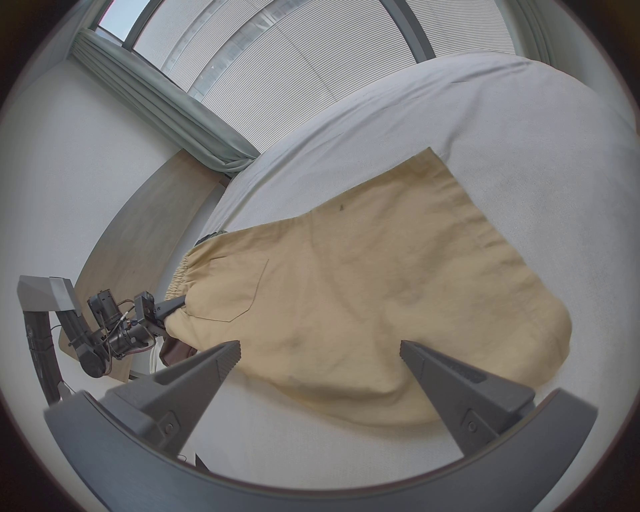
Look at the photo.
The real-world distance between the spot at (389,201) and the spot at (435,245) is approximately 80 mm.
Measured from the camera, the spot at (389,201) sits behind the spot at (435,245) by 58 mm.
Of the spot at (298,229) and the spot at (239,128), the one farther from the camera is the spot at (239,128).
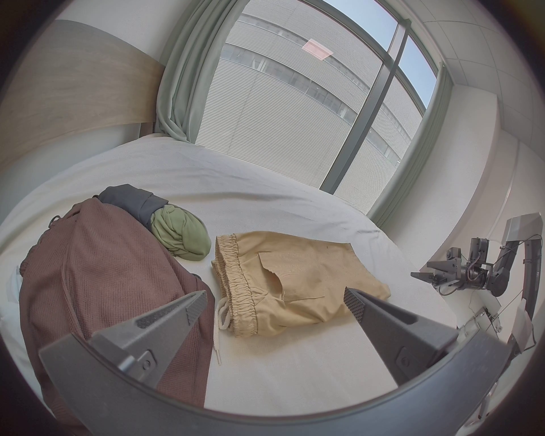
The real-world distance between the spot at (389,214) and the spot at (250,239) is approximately 2043 mm.
